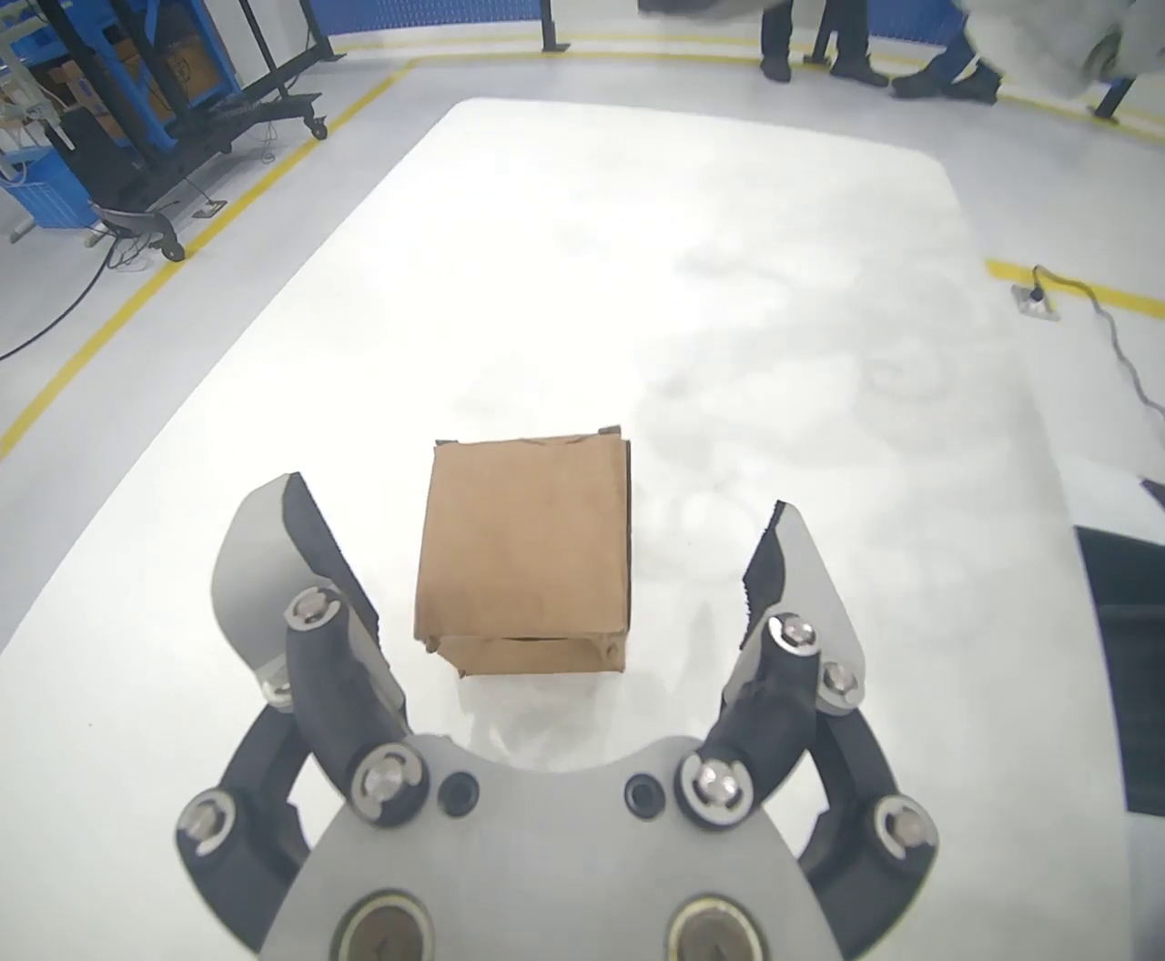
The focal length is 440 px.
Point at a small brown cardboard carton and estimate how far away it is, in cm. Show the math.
Location: (525, 563)
Edge pixels: (420, 551), (630, 551)
Apparent size = 630 − 420 = 210 px
Actual size ≈ 7.2 cm
Distance from the camera = focal length × actual size / apparent size = 440 × 7.2 / 210 = 15.1 cm
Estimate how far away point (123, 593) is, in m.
0.235
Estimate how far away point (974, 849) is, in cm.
16.3
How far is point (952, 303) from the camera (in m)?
0.334
